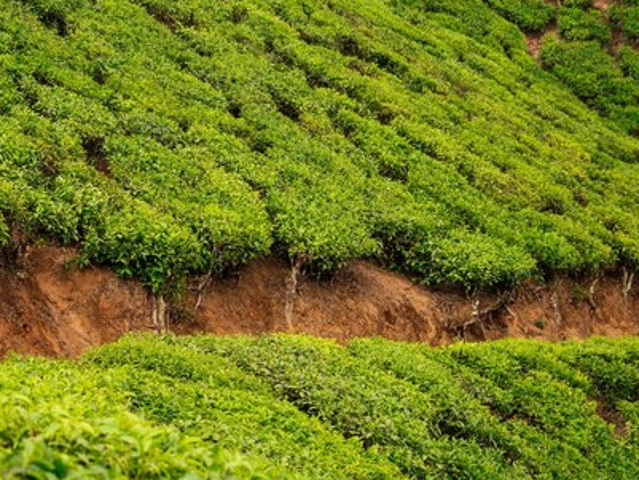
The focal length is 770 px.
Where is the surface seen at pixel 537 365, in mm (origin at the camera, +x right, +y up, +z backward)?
(4774, -2762, -17602)

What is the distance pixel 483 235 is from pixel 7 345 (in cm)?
1380

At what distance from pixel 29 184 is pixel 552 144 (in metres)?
22.6

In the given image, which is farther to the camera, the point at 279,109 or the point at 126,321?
the point at 279,109

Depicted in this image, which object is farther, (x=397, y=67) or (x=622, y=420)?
(x=397, y=67)

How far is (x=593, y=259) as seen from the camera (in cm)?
2386

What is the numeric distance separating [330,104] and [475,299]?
27.4 feet

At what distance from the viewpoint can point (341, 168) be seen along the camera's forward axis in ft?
72.3

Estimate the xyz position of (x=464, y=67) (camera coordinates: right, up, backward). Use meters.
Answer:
(6.39, 7.63, -34.67)

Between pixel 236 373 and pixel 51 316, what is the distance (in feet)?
14.4

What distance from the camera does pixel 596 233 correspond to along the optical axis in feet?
83.1

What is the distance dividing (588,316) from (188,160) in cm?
1352

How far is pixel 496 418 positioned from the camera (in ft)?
49.3

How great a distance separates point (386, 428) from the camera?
1240 centimetres

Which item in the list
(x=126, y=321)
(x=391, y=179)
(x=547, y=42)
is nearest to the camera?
(x=126, y=321)

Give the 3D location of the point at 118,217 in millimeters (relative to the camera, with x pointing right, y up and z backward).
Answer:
(-3952, 436, -14917)

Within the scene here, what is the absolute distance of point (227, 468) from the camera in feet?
18.5

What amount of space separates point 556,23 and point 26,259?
1411 inches

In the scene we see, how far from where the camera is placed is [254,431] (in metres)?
9.70

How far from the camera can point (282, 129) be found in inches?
880

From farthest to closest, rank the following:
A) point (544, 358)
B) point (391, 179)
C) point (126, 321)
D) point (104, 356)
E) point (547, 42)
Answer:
point (547, 42) > point (391, 179) > point (544, 358) > point (126, 321) > point (104, 356)

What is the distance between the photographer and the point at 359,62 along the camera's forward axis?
1157 inches

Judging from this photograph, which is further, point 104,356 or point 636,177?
point 636,177
